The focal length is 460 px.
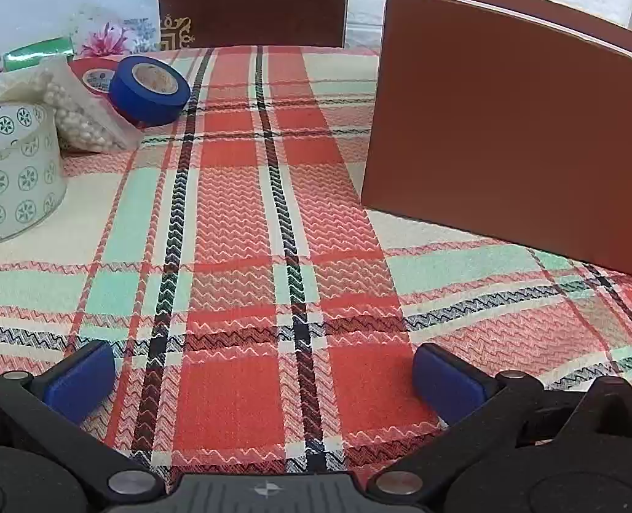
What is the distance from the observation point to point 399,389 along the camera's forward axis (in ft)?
0.459

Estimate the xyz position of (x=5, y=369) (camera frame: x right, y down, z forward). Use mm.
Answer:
(-104, 40, 126)

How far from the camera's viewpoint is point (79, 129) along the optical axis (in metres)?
0.226

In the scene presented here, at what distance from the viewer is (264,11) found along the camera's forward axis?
0.434 metres

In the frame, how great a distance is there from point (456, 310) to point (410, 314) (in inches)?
0.75

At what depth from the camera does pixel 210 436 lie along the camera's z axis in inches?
4.80

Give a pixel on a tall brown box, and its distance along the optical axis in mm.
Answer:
(559,156), 168 mm

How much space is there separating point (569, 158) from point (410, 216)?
0.079m

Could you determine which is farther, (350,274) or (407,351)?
(350,274)

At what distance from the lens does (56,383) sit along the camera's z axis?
0.087 metres

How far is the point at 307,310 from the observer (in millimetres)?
164

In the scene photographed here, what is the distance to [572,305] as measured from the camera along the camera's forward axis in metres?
0.175

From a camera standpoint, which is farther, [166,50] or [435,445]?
[166,50]

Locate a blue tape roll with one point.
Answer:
(149, 91)

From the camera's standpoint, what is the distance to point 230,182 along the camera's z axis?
0.229 metres

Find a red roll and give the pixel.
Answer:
(92,73)

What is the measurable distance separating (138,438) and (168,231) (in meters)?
0.100

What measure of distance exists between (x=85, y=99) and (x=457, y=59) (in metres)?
0.192

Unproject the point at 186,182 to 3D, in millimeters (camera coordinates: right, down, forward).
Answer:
(-66, -38, 226)
